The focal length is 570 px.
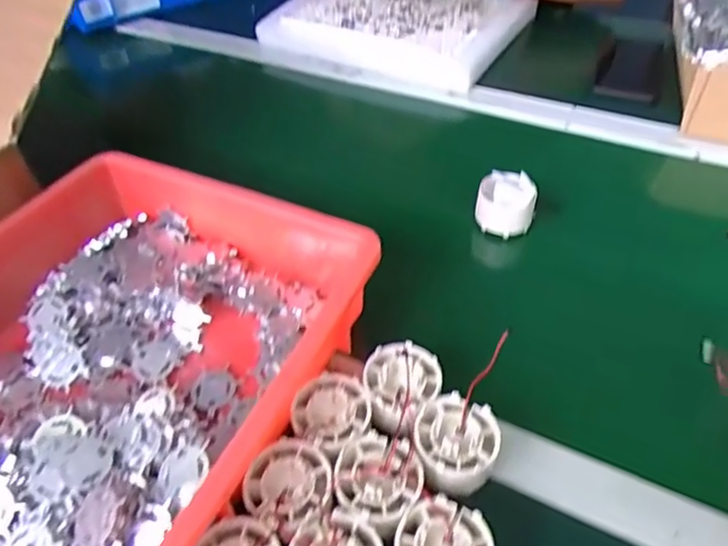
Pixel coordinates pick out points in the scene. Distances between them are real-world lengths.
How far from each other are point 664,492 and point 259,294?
1.052 feet

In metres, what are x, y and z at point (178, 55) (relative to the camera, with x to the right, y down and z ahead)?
(-0.333, -0.391, 1.011)

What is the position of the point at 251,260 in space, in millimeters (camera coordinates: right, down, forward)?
(-100, -11, 499)

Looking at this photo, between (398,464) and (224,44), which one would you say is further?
(224,44)

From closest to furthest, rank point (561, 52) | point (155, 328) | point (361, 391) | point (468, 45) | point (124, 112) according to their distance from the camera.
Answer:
point (361, 391) < point (155, 328) < point (468, 45) < point (561, 52) < point (124, 112)

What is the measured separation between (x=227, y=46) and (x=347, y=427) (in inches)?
33.44

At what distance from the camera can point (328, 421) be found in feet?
1.220

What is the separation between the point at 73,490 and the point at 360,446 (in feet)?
0.582

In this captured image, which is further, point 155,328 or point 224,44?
point 224,44

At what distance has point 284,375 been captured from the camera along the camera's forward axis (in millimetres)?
337

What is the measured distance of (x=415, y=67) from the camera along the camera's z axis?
0.751 meters

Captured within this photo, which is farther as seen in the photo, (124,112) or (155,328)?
(124,112)

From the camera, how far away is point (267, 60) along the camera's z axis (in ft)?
2.730

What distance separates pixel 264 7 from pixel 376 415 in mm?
838

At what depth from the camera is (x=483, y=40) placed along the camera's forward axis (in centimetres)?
76.7

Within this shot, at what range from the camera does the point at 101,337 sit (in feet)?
1.480

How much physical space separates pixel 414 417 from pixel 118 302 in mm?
265

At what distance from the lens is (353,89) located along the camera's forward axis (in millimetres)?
831

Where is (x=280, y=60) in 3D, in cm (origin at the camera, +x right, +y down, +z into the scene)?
(-12.3, -31.0, 82.5)

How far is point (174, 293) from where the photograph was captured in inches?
17.97

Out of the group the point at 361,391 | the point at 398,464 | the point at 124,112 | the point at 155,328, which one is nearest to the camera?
the point at 398,464

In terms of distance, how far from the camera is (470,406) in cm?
37.0

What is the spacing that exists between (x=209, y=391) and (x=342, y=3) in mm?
686
